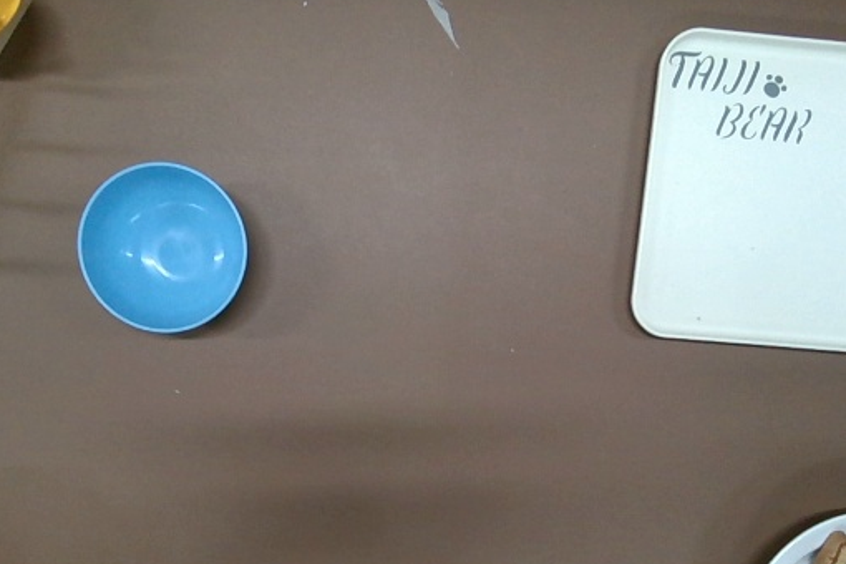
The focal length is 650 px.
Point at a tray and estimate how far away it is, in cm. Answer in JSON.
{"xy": [780, 224], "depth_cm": 56.5}
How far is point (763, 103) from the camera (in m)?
0.554
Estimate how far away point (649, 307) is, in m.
0.569
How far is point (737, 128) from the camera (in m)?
0.556
